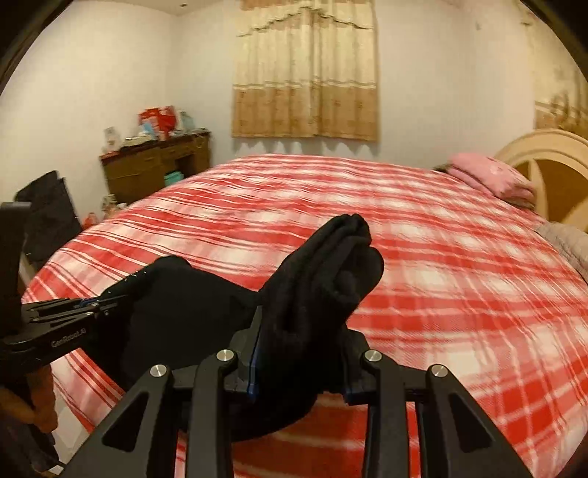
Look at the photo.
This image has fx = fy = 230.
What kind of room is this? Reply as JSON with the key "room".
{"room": "bedroom"}
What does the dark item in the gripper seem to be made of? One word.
Fabric
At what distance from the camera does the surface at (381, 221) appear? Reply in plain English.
From the viewpoint of this photo, the surface at (381, 221) is 49.4cm away.
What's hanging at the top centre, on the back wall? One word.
Curtains
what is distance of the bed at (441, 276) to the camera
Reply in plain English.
The bed at (441, 276) is at a depth of 32.0cm.
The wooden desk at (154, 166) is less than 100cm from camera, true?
No
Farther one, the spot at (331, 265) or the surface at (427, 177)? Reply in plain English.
Of the spot at (331, 265) and the surface at (427, 177), the more distant from the viewpoint is the surface at (427, 177).
